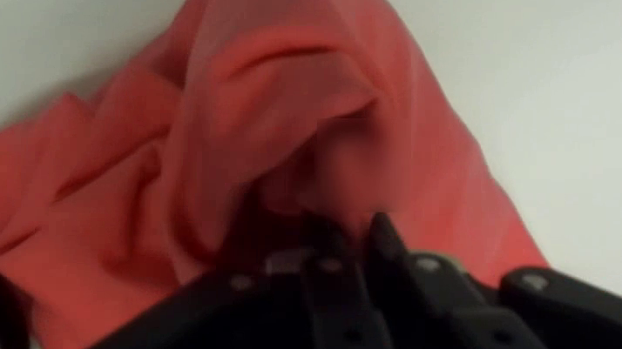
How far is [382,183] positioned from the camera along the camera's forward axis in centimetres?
14.5

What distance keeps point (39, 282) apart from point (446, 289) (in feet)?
0.47

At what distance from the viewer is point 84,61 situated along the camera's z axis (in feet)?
0.84

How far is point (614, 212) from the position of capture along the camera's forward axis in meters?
0.31

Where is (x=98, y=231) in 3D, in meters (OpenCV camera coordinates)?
(-0.066, 0.018, 0.194)

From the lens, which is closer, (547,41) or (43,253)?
(43,253)

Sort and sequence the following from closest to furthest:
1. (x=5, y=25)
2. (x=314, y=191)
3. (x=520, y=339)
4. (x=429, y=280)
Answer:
(x=520, y=339) → (x=429, y=280) → (x=314, y=191) → (x=5, y=25)

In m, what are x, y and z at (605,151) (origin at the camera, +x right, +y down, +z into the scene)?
(0.127, -0.011, 0.301)

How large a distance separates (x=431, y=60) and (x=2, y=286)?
19.9 cm

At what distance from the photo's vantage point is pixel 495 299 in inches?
5.05

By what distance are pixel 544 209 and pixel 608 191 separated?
0.094 ft

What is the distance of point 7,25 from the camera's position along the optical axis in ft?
0.81

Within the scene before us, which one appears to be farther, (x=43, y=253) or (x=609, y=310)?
(x=43, y=253)

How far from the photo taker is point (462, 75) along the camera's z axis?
28.3 centimetres

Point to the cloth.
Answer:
[286,29]

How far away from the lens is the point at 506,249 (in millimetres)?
285

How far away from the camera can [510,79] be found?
0.941ft
